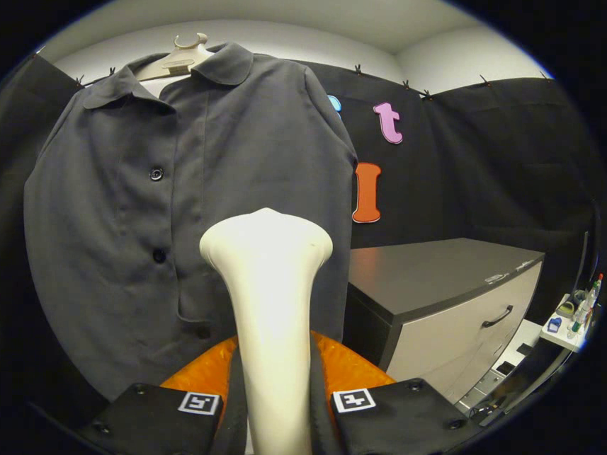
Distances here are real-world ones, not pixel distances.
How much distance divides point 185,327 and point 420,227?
129.2 centimetres

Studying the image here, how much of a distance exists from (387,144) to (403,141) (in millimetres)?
141

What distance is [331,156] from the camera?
0.25 meters

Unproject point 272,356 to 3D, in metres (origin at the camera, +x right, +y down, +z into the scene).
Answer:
(-0.014, 0.072, 0.096)

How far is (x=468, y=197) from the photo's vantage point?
44.90 inches

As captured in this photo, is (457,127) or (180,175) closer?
(180,175)

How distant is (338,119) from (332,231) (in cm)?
16.4

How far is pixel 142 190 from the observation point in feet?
0.65

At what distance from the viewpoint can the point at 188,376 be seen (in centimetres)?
7.4

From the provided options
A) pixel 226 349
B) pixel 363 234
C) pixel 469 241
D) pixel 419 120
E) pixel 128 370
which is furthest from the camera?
pixel 419 120

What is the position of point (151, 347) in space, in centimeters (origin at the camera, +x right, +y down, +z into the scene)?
(-16.9, 15.6, 18.8)

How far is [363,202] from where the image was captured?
107.8 centimetres

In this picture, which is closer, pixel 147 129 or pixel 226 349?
pixel 226 349

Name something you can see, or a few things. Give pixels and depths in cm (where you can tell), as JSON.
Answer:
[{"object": "pale hanger", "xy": [180, 56]}, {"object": "cream garment steamer", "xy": [268, 309], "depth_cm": 11.3}]

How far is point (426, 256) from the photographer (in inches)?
16.79

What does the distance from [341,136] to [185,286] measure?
26.0 cm

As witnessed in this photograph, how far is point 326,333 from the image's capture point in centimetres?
25.3

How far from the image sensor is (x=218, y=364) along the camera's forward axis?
89 mm
